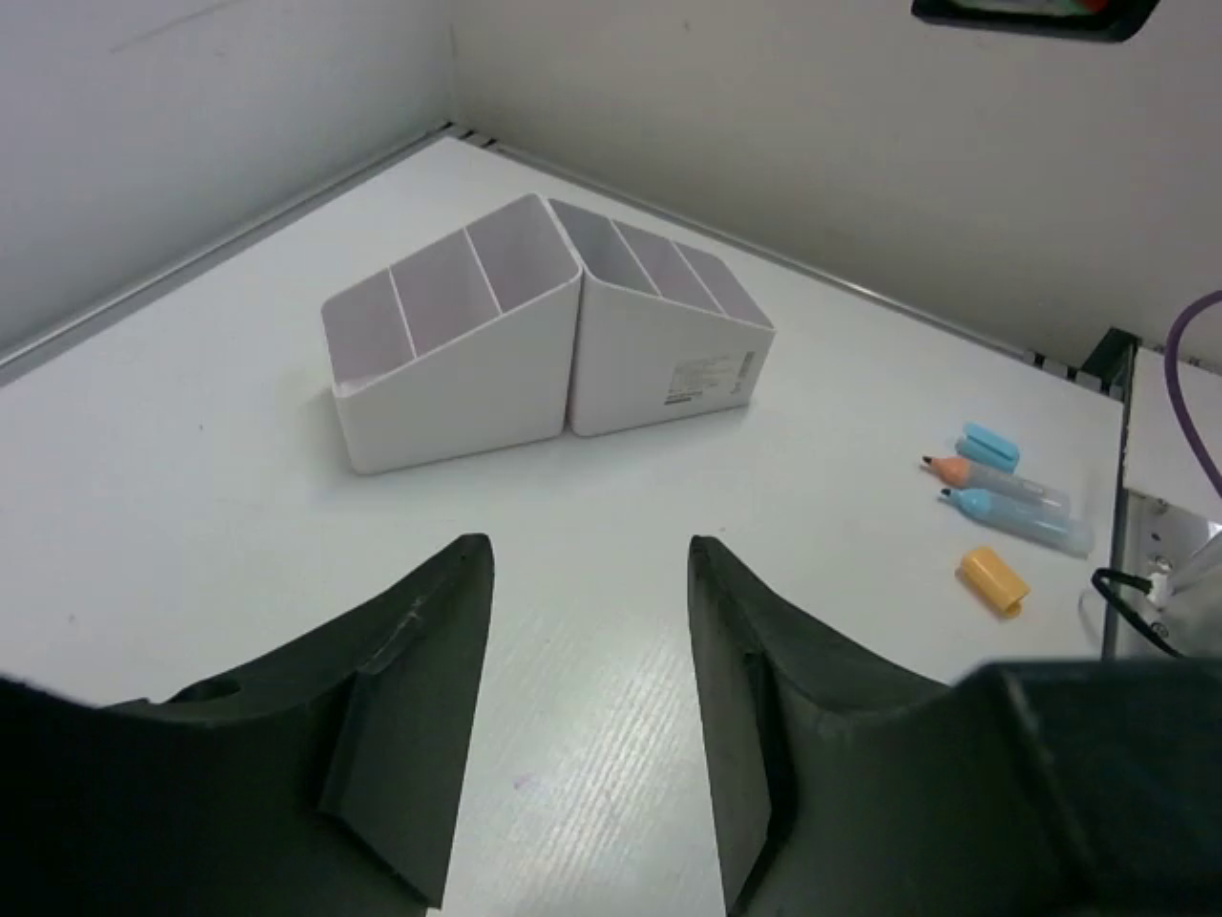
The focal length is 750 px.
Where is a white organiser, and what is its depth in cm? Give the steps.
Position in the image: (455, 314)
Edge pixels: (438, 241), (480, 449)
Span in pixels = √((480 − 438)² + (449 − 241)²) = 212 px
Physical span ≈ 13.5 cm
Distance from the camera = focal length × physical span ÷ span in pixels = 750 × 13.5 ÷ 212 = 47.8 cm
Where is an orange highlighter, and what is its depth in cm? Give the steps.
Position in the image: (961, 472)
Edge pixels: (925, 461), (1070, 510)
Span in pixels = √((1070 − 925)² + (510 − 461)²) = 153 px
Physical span ≈ 10.3 cm
Distance from the camera = focal length × physical span ÷ span in pixels = 750 × 10.3 ÷ 153 = 50.5 cm
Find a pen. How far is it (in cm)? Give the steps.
Position in the image: (1024, 520)
Edge pixels: (944, 491), (1093, 544)
Span in pixels = √((1093 − 944)² + (544 − 491)²) = 158 px
Physical span ≈ 10.4 cm
Distance from the camera = focal length × physical span ÷ span in pixels = 750 × 10.4 ÷ 158 = 49.4 cm
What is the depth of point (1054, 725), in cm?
3.3
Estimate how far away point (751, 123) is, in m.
0.711
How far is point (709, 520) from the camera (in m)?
0.485
